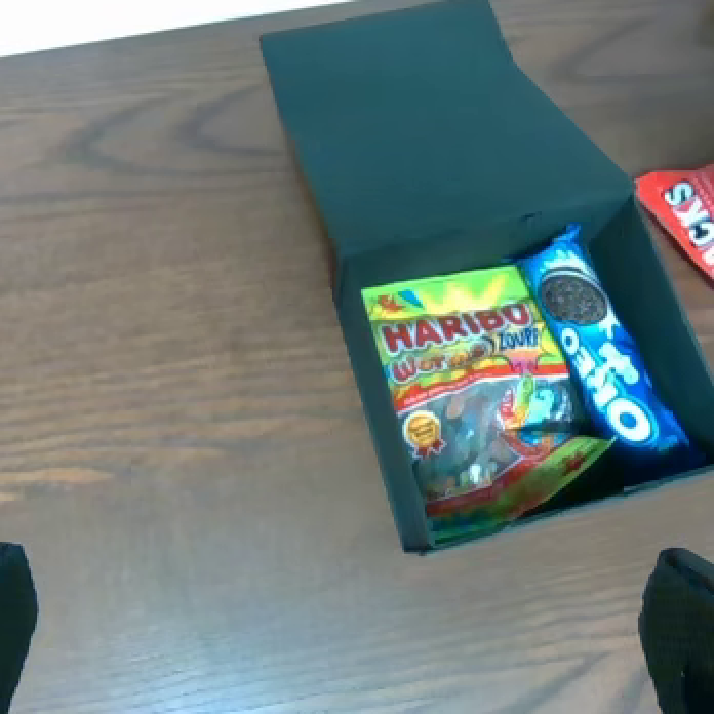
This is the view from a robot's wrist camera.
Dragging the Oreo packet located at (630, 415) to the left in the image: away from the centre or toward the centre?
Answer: toward the centre
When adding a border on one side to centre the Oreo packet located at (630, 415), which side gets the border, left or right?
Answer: right
